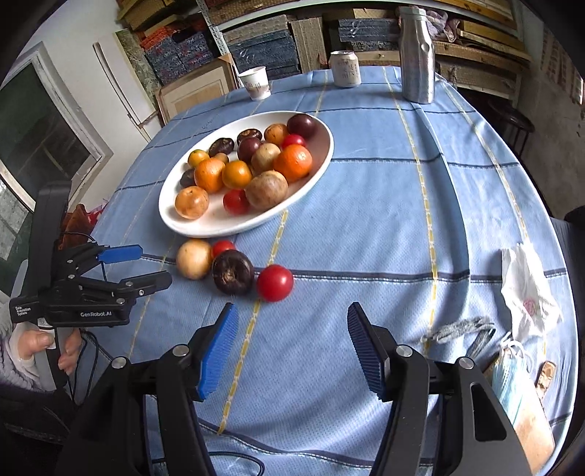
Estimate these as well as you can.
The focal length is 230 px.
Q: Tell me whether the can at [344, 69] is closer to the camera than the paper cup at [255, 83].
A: yes
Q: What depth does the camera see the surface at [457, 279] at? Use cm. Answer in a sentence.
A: Looking through the camera, the surface at [457, 279] is about 15.9 cm away.
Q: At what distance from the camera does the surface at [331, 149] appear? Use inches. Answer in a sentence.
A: The surface at [331, 149] has a depth from the camera of 9.4 in.
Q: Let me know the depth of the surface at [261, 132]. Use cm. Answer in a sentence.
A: From where the picture was taken, the surface at [261, 132] is about 34.2 cm away.
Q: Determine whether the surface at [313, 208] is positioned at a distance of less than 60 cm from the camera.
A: yes
